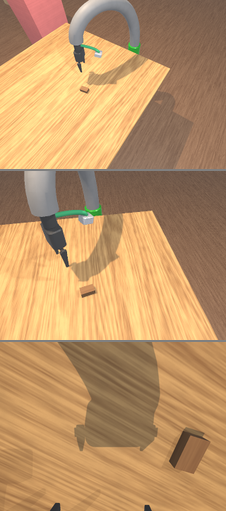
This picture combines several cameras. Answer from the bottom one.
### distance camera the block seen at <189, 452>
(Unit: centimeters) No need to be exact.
19 cm

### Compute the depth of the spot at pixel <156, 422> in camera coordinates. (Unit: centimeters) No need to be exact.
20 cm

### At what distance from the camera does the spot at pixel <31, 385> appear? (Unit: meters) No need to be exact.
0.18 m

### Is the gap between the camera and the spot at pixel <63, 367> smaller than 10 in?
yes

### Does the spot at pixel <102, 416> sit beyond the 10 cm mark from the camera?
yes

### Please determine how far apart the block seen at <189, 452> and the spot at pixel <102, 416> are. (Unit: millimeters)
118 mm

